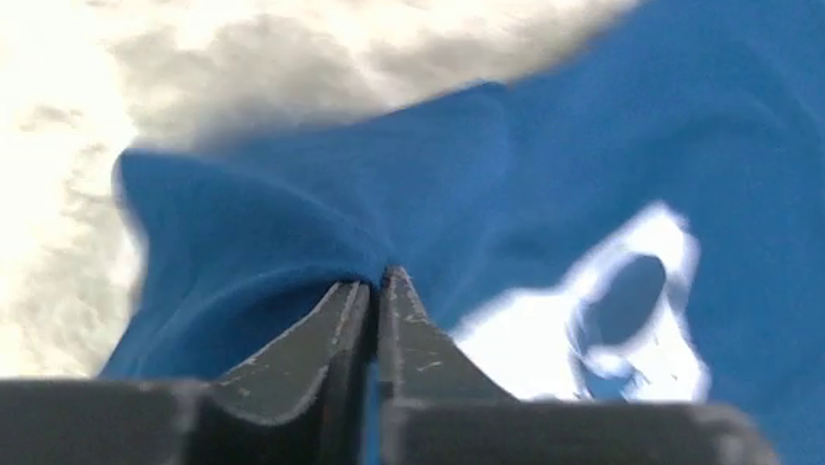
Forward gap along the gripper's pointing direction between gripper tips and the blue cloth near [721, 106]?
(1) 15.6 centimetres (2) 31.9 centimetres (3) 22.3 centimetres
(3) 22.3 centimetres
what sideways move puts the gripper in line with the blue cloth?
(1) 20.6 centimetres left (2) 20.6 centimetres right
(2) 20.6 centimetres right
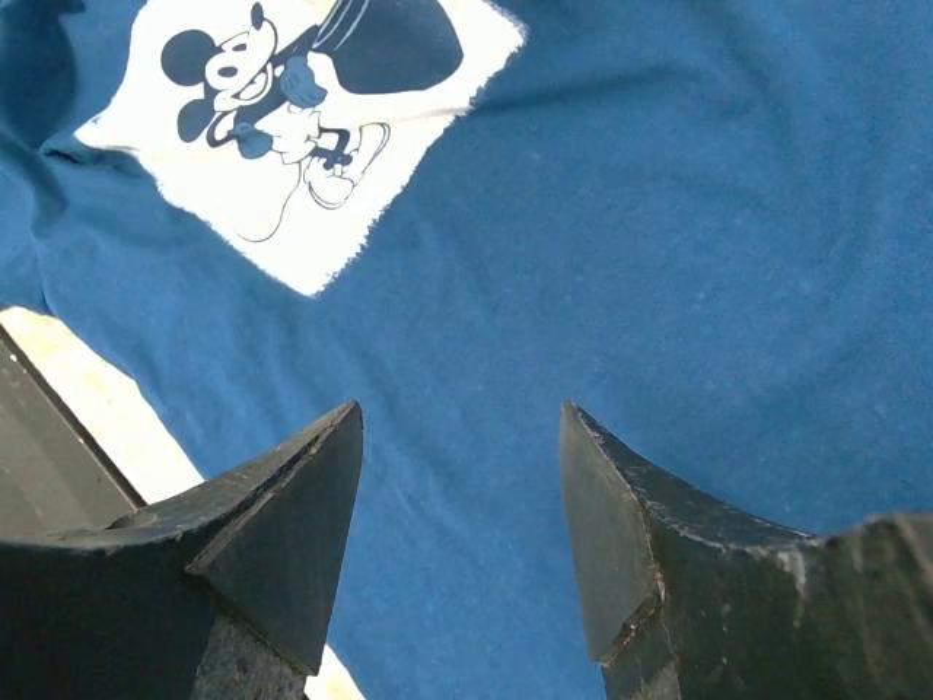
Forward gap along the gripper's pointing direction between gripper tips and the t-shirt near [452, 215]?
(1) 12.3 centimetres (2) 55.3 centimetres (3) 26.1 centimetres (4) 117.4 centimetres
(1) 12.3 centimetres
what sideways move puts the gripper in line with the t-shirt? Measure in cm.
0.7 centimetres left.
